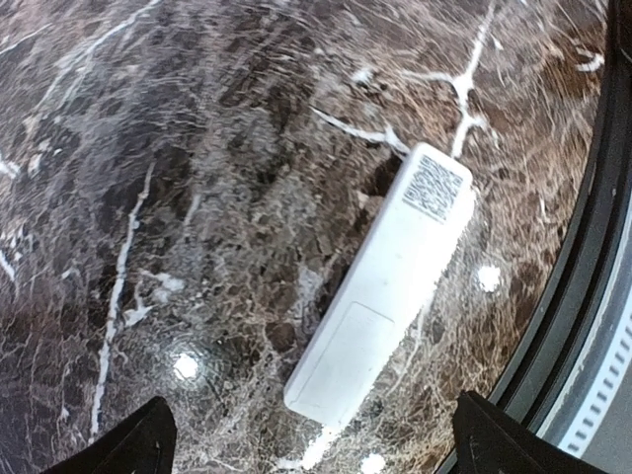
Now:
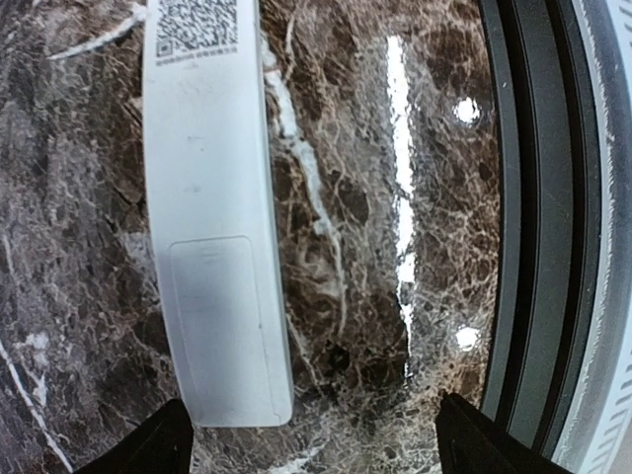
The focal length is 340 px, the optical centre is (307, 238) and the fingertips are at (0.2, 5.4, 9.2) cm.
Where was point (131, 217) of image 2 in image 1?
[316, 261]
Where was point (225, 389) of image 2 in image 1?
[324, 393]
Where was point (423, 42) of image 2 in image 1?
[517, 265]
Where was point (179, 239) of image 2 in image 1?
[359, 301]
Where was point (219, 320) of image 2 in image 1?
[350, 354]
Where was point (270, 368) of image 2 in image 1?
[357, 395]
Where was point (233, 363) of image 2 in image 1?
[340, 381]
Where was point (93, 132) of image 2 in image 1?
[321, 190]
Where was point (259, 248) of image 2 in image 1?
[396, 331]
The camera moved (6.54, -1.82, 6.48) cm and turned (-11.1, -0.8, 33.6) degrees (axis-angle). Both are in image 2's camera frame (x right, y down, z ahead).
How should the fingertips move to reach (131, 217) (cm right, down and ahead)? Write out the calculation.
In image 1: (316, 261)
Lens distortion: too large to triangulate
Estimated depth ≈ 11.0 cm
Right of the camera ≈ -6.3 cm
Down from the camera ≈ -0.7 cm
Offset = (right, down, depth) - fingertips = (-6.3, -0.7, 11.0) - (0.2, 5.4, 9.2) = (-6.5, -6.1, 1.8) cm
Would the fingertips close on that exact spot? no
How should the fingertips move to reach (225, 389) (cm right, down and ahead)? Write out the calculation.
In image 1: (324, 393)
Lens distortion: too large to triangulate
Estimated depth ≈ 9.4 cm
Right of the camera ≈ -2.5 cm
Down from the camera ≈ 4.6 cm
Offset = (right, down, depth) - fingertips = (-2.5, 4.6, 9.4) - (0.2, 5.4, 9.2) = (-2.7, -0.8, 0.2) cm
Would the fingertips close on that exact spot? maybe
